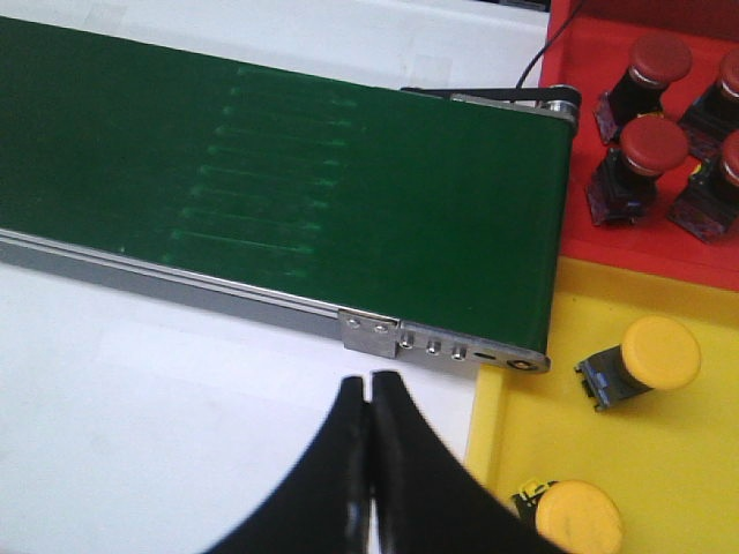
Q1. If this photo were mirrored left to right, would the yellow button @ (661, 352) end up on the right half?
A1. no

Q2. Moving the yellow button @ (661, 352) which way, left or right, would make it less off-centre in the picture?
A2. left

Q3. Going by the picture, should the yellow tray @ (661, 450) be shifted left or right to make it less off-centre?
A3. left

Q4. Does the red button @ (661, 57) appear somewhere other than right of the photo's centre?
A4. no

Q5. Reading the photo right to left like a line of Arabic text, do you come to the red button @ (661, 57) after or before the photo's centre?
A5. before

